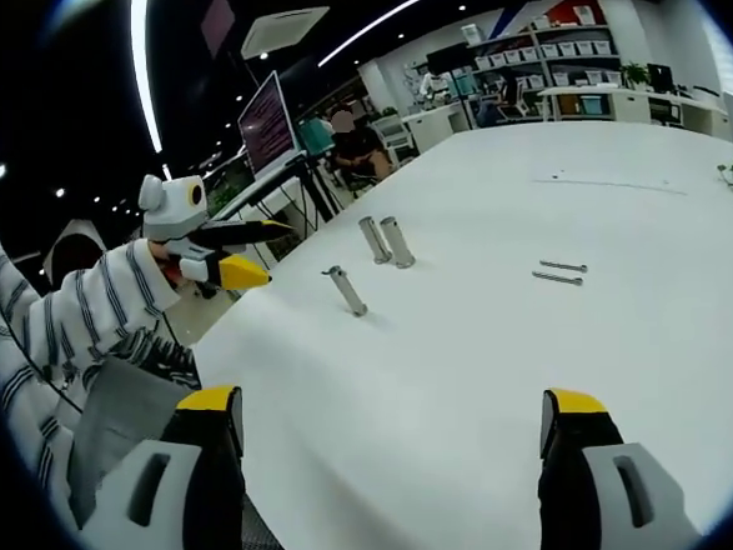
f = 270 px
Of pixel (373, 245) and pixel (495, 261), the lower depth value goes to pixel (495, 261).
The distance between the lens and pixel (428, 363) is 20.7 cm.
The extra depth of pixel (364, 261) over pixel (445, 361) is 19.4 cm.
Looking through the camera, pixel (265, 178) is about 55.4 cm away.
